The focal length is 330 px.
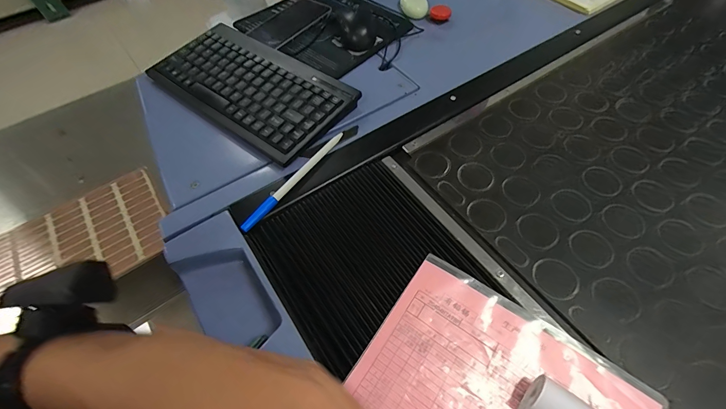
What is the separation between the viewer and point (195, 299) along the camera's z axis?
352 millimetres

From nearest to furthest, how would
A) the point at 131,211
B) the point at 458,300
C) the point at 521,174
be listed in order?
the point at 458,300 < the point at 521,174 < the point at 131,211

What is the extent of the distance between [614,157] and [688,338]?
8.16 inches

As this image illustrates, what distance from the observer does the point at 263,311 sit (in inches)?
14.12

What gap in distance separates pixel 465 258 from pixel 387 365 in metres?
0.13

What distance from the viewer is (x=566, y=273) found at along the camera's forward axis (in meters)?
0.33

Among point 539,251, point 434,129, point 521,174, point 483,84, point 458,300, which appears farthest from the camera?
point 483,84

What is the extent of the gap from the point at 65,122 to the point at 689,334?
49.17 inches

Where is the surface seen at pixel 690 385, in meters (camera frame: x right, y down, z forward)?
(0.265, 0.146, 0.271)

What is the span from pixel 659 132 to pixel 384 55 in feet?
1.27

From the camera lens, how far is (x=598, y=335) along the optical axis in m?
0.29

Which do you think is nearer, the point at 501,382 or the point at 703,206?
the point at 501,382

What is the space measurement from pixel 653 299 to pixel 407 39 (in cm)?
48.1

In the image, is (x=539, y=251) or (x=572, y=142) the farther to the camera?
(x=572, y=142)

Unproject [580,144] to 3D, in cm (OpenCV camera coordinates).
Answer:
(27.1, -7.5, 41.7)

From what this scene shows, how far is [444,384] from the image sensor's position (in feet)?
0.88

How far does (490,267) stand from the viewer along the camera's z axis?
0.33 meters

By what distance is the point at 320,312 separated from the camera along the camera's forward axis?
31.7 cm

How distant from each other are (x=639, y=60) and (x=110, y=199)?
1021mm

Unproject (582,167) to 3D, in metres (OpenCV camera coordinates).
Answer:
(0.261, -0.044, 0.398)

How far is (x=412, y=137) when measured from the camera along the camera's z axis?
42.9 cm

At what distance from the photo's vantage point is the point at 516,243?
1.134 feet

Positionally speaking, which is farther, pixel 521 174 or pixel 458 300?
pixel 521 174
